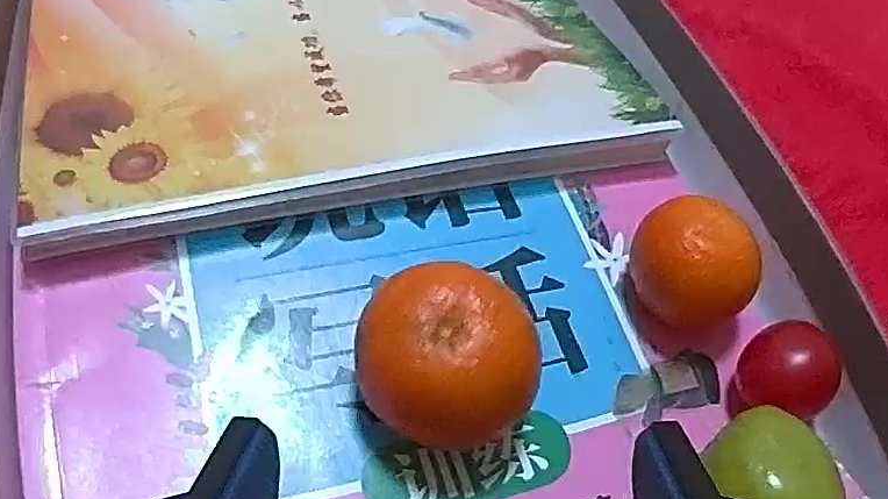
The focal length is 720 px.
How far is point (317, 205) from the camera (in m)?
0.191
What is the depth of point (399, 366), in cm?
14.5
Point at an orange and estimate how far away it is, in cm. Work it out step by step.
Pixel: (448, 351)
Endpoints: (448, 262), (448, 448)
Apparent size = 448 - 262 = 186 px
Real size: about 4.0 cm
Distance from the camera = focal length * real size / apparent size = 720 * 4.0 / 186 = 15.5 cm
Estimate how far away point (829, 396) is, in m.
0.176
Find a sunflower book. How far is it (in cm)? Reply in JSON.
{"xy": [208, 72], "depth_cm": 20.4}
